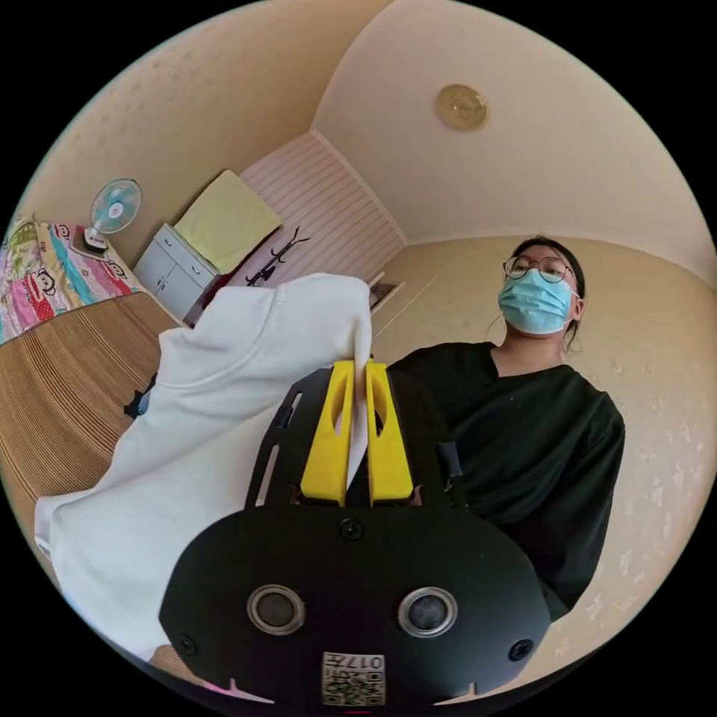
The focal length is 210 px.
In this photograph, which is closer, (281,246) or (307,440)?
(307,440)

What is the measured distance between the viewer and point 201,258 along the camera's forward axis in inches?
66.27

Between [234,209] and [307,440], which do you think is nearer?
[307,440]

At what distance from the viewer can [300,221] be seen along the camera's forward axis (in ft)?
7.568

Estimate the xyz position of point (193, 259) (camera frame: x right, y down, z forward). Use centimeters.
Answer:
(-174.8, -110.4, 159.0)

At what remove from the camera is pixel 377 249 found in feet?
9.544

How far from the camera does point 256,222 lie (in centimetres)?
185.5

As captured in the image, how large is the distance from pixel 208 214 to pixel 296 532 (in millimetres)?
2820

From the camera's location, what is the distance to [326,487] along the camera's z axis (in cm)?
6.2

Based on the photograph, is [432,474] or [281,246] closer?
[432,474]

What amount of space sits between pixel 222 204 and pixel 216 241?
0.445m

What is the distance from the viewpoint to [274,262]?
2334 mm

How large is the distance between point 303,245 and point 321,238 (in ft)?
0.882

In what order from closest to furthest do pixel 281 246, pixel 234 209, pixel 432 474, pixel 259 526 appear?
pixel 259 526 < pixel 432 474 < pixel 234 209 < pixel 281 246

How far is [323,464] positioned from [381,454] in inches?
0.84

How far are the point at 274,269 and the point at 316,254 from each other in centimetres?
61.2

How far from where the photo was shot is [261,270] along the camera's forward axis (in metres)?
2.282

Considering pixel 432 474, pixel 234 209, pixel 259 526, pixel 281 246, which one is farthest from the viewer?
pixel 281 246

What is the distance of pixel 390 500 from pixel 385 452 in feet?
0.059

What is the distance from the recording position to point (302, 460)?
70 millimetres

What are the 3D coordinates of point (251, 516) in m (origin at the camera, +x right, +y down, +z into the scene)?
(-0.031, 0.043, 0.046)

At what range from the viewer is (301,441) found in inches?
3.01

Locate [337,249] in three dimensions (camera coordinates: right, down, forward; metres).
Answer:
(-0.328, -1.637, 2.673)
